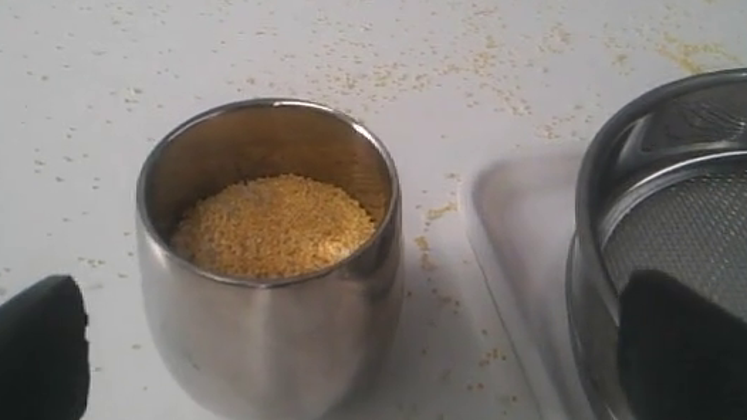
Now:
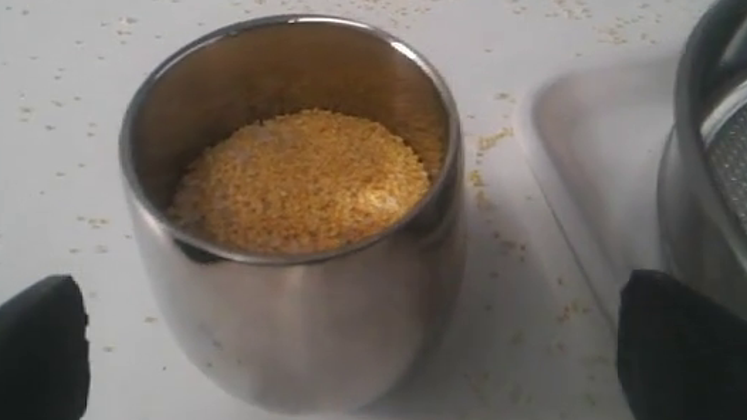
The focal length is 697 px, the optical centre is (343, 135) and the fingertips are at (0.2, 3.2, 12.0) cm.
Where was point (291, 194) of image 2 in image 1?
[265, 241]
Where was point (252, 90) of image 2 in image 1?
[241, 155]
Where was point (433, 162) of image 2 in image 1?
[380, 221]
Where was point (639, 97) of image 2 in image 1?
[564, 184]
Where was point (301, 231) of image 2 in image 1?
[271, 271]
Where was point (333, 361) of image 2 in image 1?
[287, 374]
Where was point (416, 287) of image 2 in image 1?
[357, 317]
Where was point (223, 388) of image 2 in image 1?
[196, 399]
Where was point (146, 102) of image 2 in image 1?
[160, 158]
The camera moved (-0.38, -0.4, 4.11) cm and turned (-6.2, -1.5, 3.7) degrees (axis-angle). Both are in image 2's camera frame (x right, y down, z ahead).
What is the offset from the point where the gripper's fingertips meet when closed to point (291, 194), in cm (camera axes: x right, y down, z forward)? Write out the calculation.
Same point in image 1: (265, 241)
Lens distortion: small
With the camera's turn undone = (265, 241) rotated by (6.2, 1.5, -3.7) degrees = (289, 169)
Parallax in y = 169 - 194 = -25 px
Pixels from centre = 169 - 135 = 34 px
Depth = (focal length * move down - pixels from centre * move ahead) / parallax = (697 * (-0.4) - 34 * 4.11) / (-25) = (-278.8 - 139.74) / (-25) = -418.54 / (-25) = 16.7 cm
Right of the camera = (x - centre x) * depth / focal length = (291 - 343) * 16.7 / 697 = -1.2 cm
Down from the camera = (y - centre y) * depth / focal length = (194 - 135) * 16.7 / 697 = 1.4 cm
From the fingertips = (right, down, depth) - fingertips = (-1.2, 1.4, 16.7) - (0.2, 3.2, 12.0) = (-1.4, -1.8, 4.7) cm
Between the fingers? no
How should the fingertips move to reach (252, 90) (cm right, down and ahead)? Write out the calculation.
Same point in image 1: (241, 155)
Lens distortion: small
With the camera's turn undone = (241, 155) rotated by (6.2, 1.5, -3.7) degrees = (258, 86)
Parallax in x = 258 - 252 = 6 px, too small to triangulate
Depth: about 17.0 cm
Right of the camera = (x - centre x) * depth / focal length = (252 - 343) * 17.0 / 697 = -2.2 cm
Down from the camera = (y - centre y) * depth / focal length = (90 - 135) * 17.0 / 697 = -1.1 cm
From the fingertips = (right, down, depth) - fingertips = (-2.2, -1.1, 17.0) - (0.2, 3.2, 12.0) = (-2.4, -4.3, 5.0) cm
Between the fingers? no
